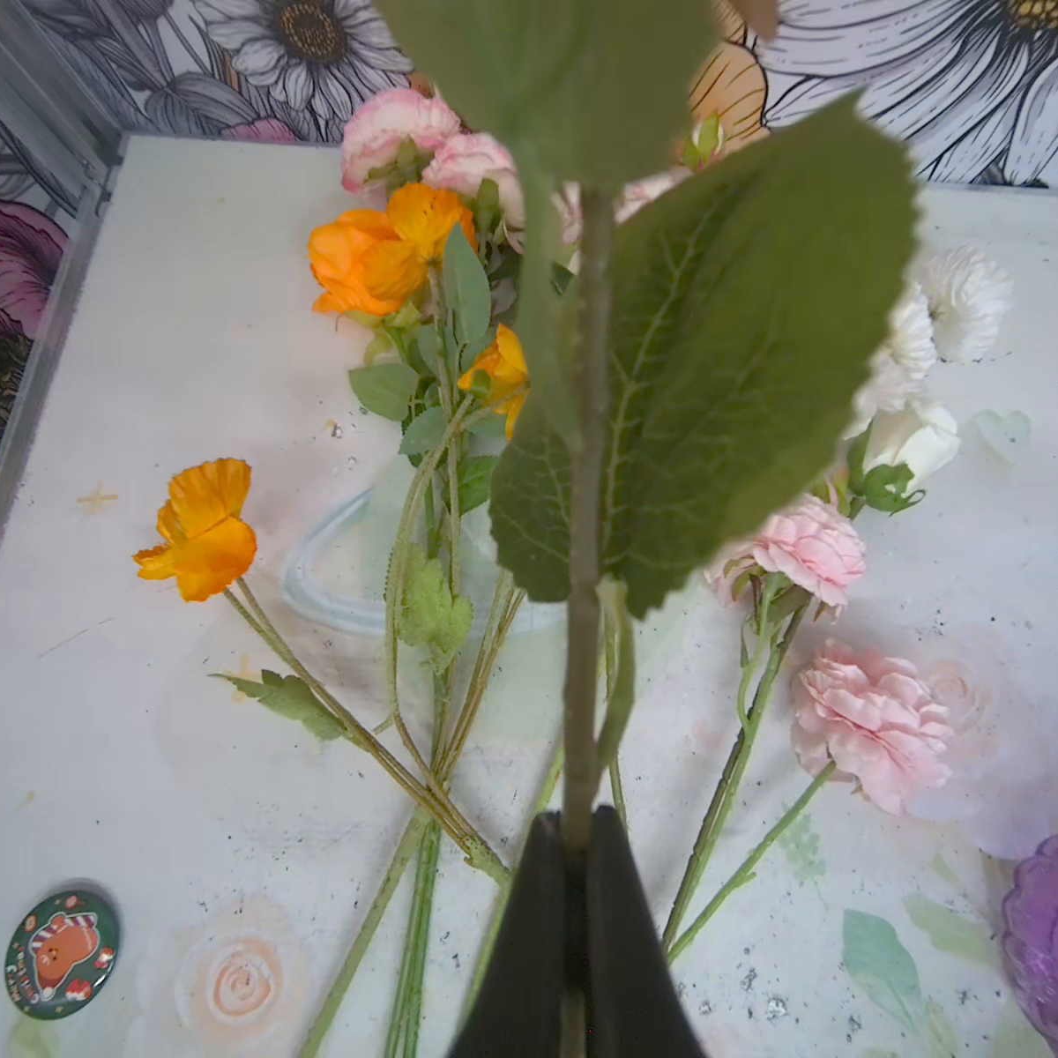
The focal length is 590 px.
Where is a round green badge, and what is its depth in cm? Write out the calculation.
Location: (60, 957)
Endpoints: (16, 930), (107, 976)
Size in pixels = √((107 - 16)² + (976 - 930)²) = 102 px
True size ≈ 5.0 cm
Depth = focal length × true size / size in pixels = 590 × 5.0 / 102 = 28.9 cm
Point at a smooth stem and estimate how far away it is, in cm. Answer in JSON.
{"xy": [413, 831], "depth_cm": 28.6}
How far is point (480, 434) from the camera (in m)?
0.332
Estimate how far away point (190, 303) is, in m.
0.382
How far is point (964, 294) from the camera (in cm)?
34.1
